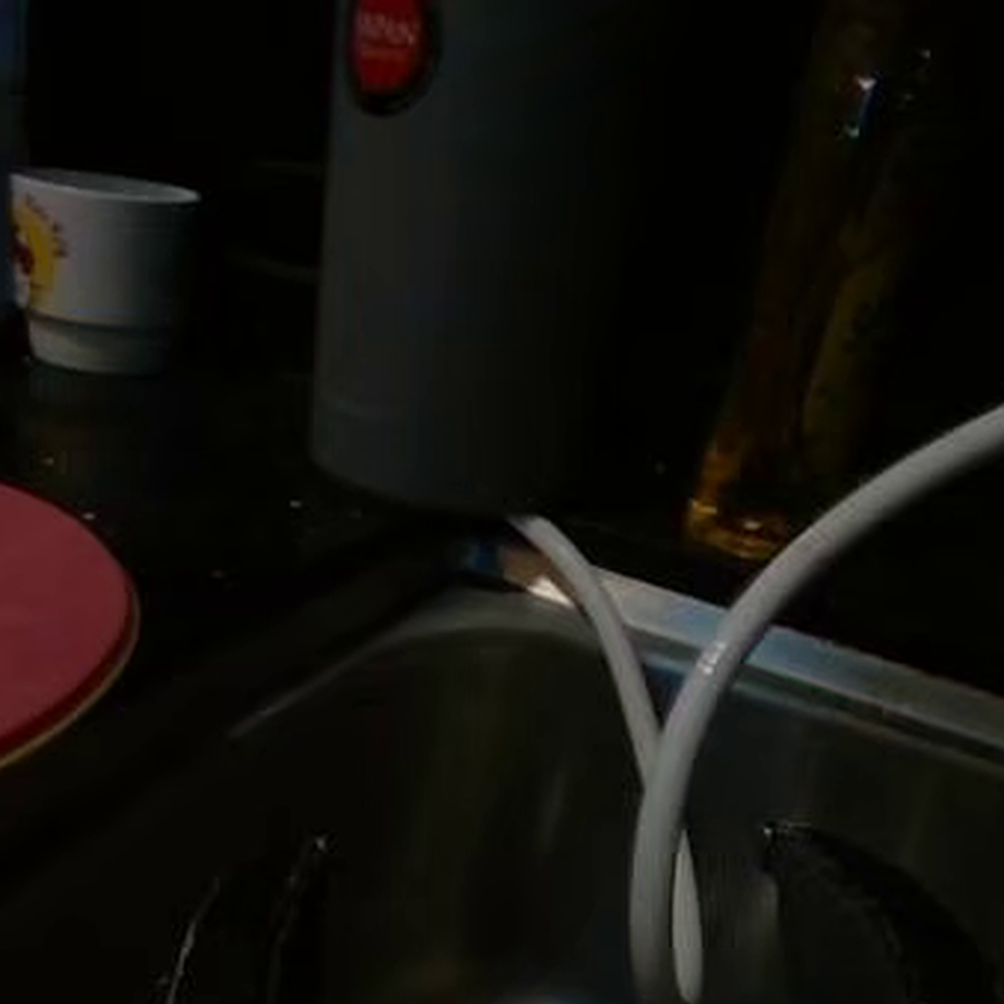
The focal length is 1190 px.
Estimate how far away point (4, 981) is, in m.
0.28
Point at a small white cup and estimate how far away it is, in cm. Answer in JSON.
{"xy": [105, 244], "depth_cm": 54.1}
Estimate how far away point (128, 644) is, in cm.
29.0
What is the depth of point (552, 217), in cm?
41.8
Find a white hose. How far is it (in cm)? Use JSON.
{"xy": [579, 576], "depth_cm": 46.6}
